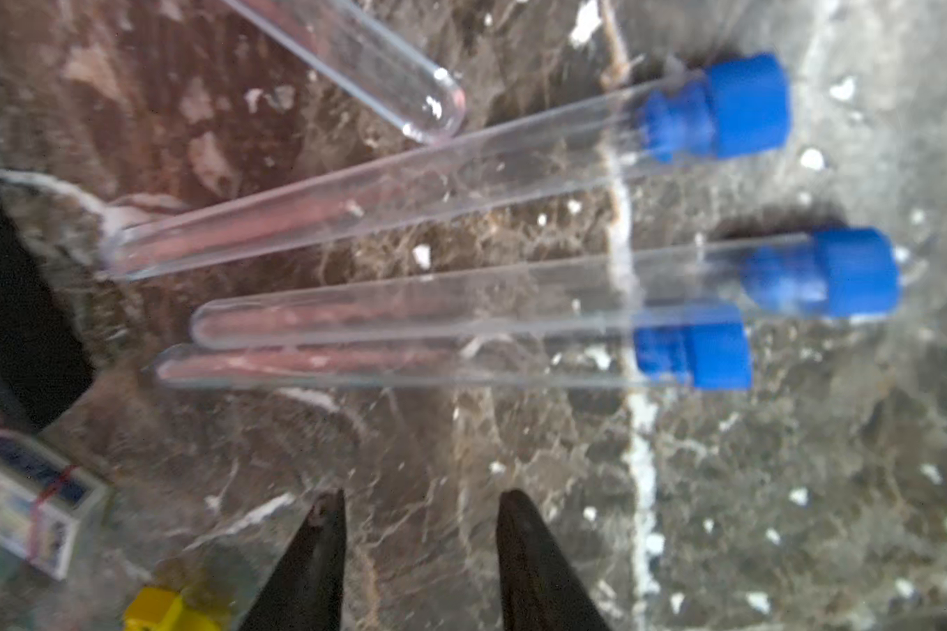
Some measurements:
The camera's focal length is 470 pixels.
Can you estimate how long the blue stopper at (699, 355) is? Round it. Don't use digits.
two centimetres
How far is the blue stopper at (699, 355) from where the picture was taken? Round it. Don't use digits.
ten centimetres
